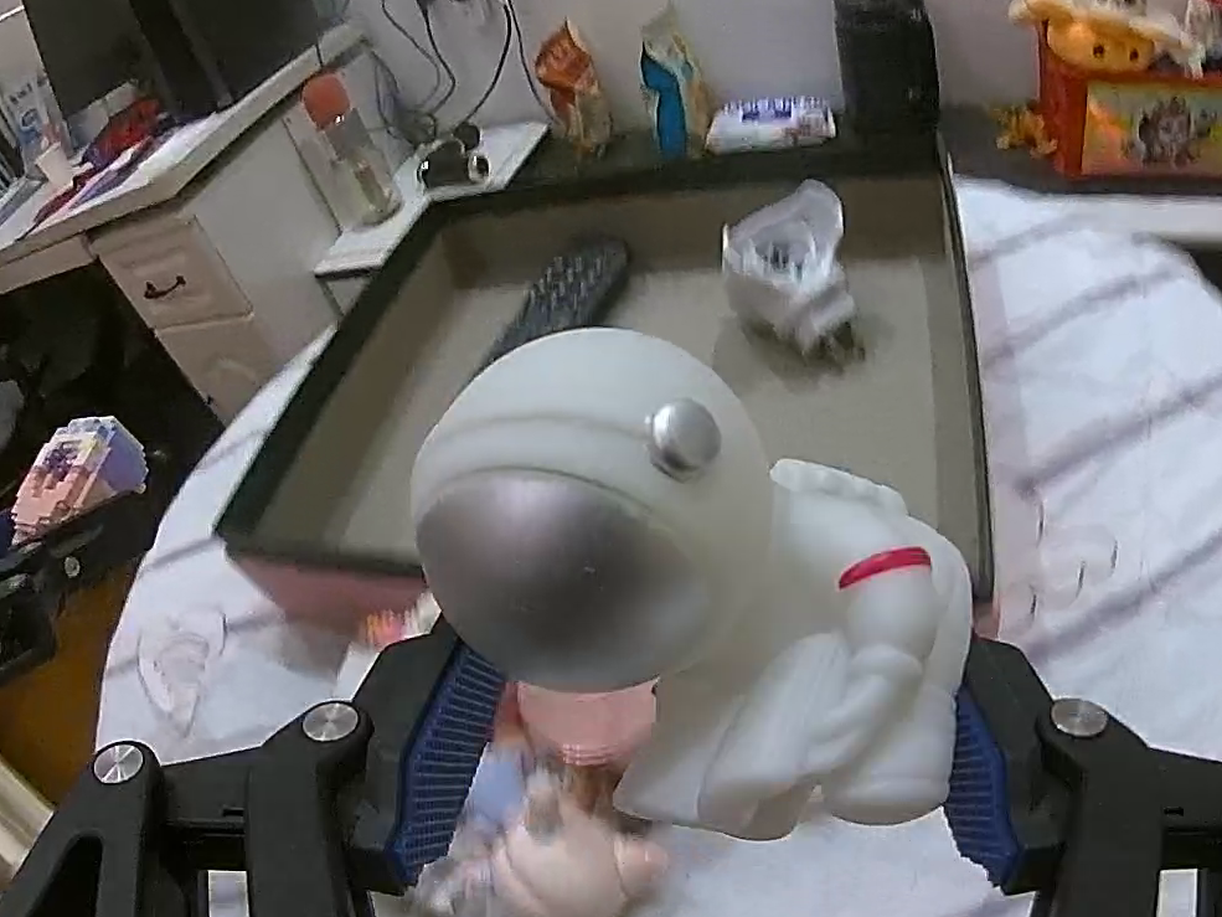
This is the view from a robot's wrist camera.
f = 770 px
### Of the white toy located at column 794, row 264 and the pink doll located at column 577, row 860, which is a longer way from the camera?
The white toy

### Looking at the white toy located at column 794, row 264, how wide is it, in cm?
About 5.0 centimetres

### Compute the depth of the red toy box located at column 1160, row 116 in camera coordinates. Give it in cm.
About 81.3 centimetres

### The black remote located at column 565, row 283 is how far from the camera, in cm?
About 37.7 centimetres

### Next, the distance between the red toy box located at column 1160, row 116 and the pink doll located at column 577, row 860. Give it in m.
About 1.011 metres

